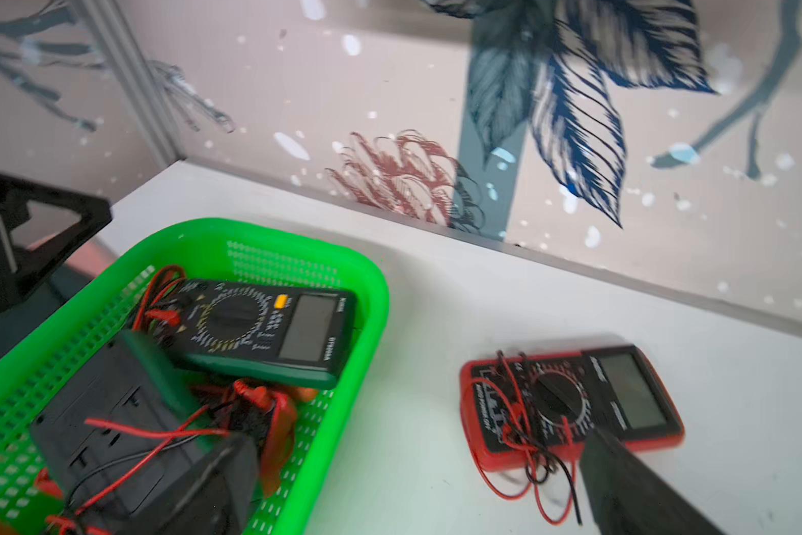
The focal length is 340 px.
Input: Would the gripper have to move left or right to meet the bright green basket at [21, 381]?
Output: left
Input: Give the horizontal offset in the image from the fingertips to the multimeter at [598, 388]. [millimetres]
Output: right by 166 mm
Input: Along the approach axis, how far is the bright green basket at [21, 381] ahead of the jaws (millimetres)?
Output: 127 mm
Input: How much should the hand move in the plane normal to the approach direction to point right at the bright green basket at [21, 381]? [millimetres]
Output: left by 301 mm, down by 109 mm
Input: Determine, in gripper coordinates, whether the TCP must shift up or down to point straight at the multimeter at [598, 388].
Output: down
